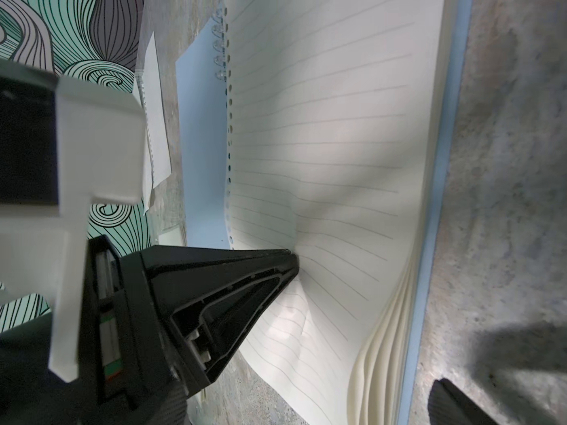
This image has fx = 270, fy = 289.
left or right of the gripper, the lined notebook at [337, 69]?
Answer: Right.
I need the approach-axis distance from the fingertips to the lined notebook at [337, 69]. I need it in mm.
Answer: 86 mm.
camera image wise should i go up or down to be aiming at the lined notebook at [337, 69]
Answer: Up.
